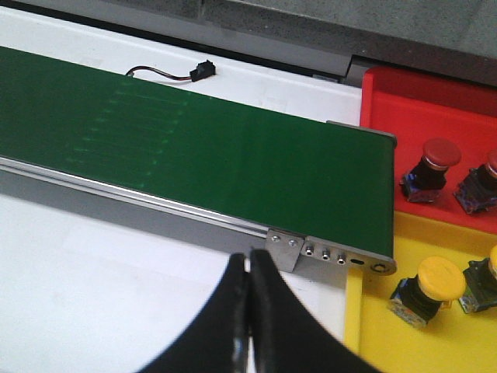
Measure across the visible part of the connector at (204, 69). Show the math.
Actual size ≈ 3.9 cm
Endpoints: (190, 76), (214, 65)
Size in pixels = √((214 − 190)² + (76 − 65)²) = 26 px
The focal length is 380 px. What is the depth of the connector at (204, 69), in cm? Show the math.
Depth = focal length × actual size ÷ size in pixels = 380 × 3.9 ÷ 26 = 57.0 cm
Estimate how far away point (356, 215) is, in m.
0.353
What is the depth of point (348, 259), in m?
0.337
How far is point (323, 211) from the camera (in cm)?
35.3
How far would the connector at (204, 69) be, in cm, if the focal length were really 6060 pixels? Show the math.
Depth = focal length × actual size ÷ size in pixels = 6060 × 3.9 ÷ 26 = 909.0 cm
